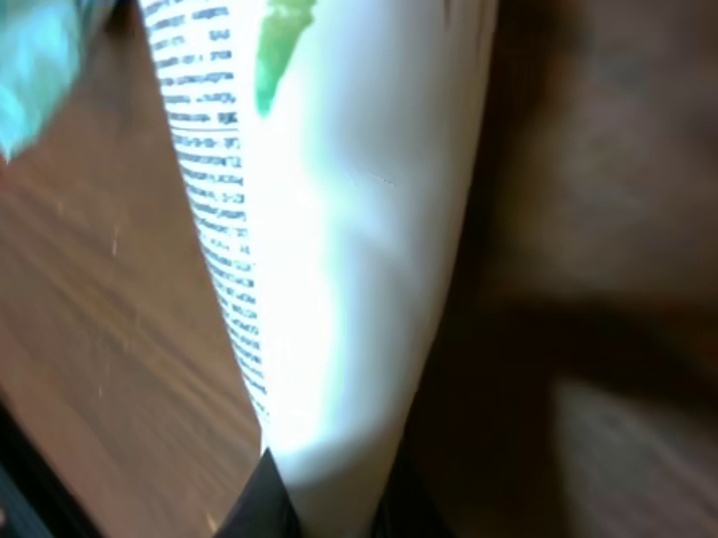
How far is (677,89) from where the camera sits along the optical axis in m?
0.073

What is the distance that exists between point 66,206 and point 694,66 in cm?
18.9

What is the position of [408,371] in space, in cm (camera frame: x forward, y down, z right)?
(6.9, 1.3, 0.6)

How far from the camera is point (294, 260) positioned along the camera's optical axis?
0.207 ft

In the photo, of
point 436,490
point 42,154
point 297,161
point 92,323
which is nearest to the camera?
point 297,161

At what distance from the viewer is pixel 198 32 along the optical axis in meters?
0.065

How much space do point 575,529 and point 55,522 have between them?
0.992 feet

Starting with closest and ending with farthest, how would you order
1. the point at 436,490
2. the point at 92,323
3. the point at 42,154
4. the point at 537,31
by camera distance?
1. the point at 537,31
2. the point at 436,490
3. the point at 42,154
4. the point at 92,323

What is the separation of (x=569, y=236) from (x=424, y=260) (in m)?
0.036

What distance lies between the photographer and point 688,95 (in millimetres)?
73

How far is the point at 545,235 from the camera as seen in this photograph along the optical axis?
0.297 ft

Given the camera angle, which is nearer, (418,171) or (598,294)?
(418,171)

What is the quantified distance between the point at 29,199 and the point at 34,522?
0.688 ft

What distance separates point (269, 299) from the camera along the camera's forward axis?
2.68 inches

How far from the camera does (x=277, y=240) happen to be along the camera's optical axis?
6.4cm

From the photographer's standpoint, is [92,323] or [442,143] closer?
[442,143]

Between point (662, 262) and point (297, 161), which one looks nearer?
point (297, 161)

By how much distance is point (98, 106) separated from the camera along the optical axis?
152 millimetres

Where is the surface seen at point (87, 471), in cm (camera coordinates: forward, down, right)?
(26.7, 10.7, -14.3)

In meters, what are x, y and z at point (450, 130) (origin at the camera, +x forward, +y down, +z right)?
(0.063, -0.016, 0.011)

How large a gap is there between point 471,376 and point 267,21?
0.080 metres

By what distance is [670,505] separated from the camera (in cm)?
9.4

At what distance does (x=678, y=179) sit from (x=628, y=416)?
0.042 m
